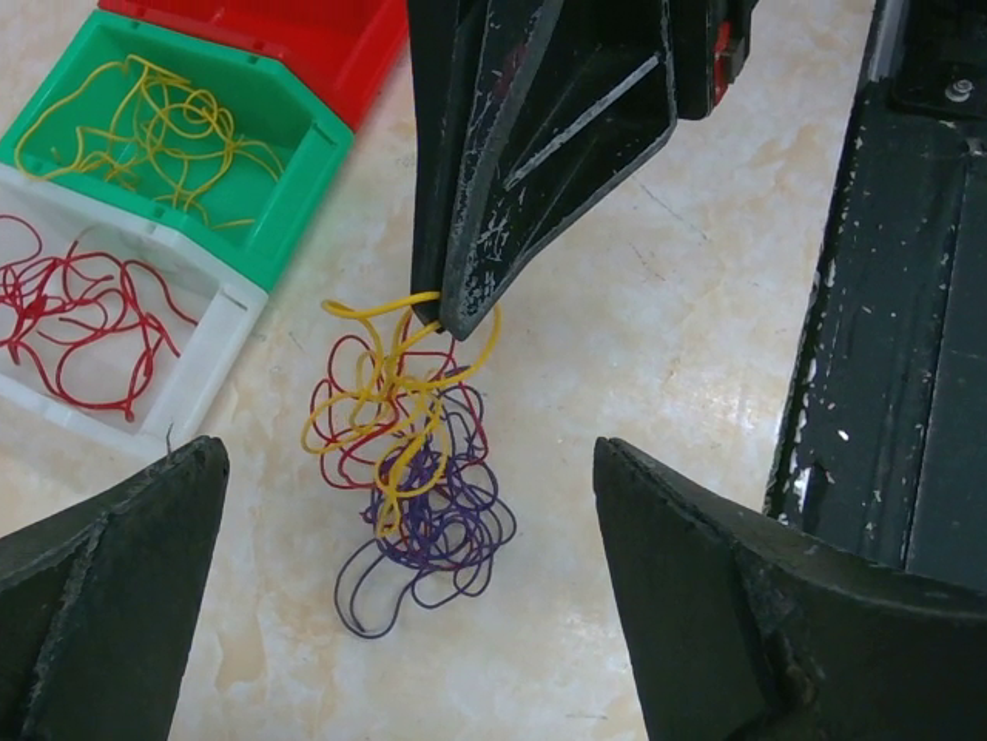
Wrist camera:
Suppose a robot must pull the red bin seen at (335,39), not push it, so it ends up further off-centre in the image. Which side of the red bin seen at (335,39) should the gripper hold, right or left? left
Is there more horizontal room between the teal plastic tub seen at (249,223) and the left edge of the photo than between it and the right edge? no
